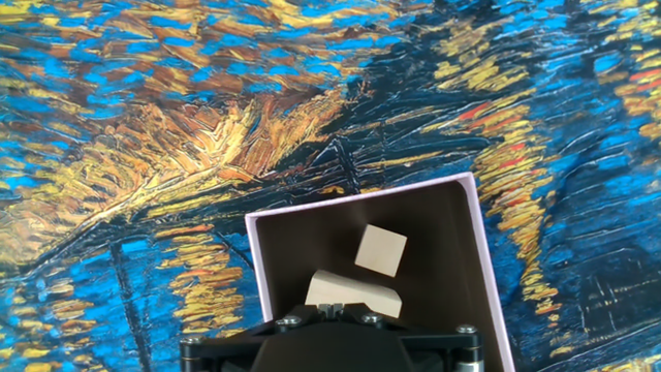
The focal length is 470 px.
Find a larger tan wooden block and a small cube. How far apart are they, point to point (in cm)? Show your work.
Larger tan wooden block: pixel (334, 288), depth ≈ 30.5 cm
Small cube: pixel (382, 244), depth ≈ 33.4 cm
Difference across the image ≈ 4.3 cm
Depth difference = 33.4 − 30.5 = 2.9 cm
Total distance = √(difference across the image² + depth difference²) = √(4.3² + 2.9²) = 5.2 cm
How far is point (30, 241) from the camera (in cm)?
37.0
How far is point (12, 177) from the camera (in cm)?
37.4
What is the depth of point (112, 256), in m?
0.37
